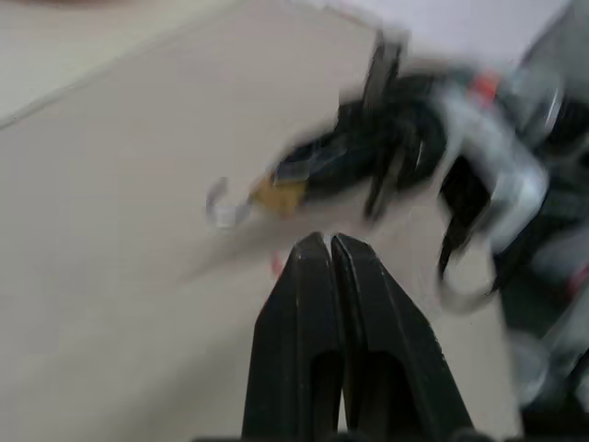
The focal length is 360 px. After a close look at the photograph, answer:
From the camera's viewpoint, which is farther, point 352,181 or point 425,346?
point 352,181

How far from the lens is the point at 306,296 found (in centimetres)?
6.9

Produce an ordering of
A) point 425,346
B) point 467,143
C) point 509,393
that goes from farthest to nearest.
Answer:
1. point 509,393
2. point 467,143
3. point 425,346

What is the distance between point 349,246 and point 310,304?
0.019 metres

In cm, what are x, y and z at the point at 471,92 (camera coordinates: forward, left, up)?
(19.6, -9.5, 7.0)

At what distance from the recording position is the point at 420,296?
26.8 cm

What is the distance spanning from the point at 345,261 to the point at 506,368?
24.2 cm

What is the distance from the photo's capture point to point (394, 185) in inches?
8.18

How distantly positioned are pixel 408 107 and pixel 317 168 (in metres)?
0.062

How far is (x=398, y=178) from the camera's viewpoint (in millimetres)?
204

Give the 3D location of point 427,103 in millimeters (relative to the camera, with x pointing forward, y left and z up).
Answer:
(197, -71, 64)

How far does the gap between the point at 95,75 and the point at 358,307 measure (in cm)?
38.3

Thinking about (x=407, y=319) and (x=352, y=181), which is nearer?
(x=407, y=319)

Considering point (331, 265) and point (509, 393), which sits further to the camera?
point (509, 393)

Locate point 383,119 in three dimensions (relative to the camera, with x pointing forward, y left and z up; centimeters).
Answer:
(20.1, -4.8, 5.7)

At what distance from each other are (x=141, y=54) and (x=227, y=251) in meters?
0.288

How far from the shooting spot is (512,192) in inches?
6.96

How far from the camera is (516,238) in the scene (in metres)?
0.186

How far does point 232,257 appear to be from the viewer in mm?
245

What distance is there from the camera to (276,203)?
0.186 meters

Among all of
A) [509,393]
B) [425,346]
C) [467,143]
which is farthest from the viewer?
[509,393]

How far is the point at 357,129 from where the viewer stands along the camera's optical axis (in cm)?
20.2

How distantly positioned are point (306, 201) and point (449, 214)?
8.2 centimetres
